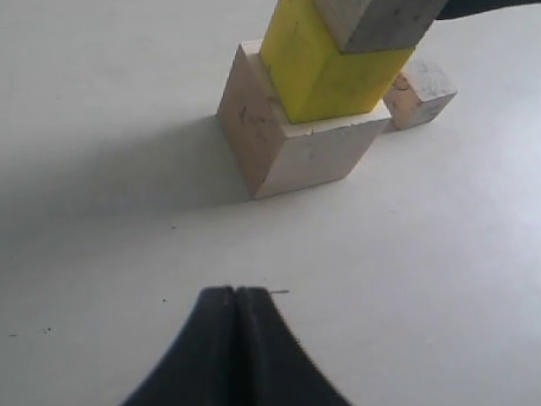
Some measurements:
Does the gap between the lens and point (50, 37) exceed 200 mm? Yep
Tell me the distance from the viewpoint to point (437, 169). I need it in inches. About 19 in
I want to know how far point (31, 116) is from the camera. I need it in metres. About 0.40 m
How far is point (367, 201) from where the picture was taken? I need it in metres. About 0.45 m
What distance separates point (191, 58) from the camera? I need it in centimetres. About 47 cm
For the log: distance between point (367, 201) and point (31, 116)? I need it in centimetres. About 25 cm
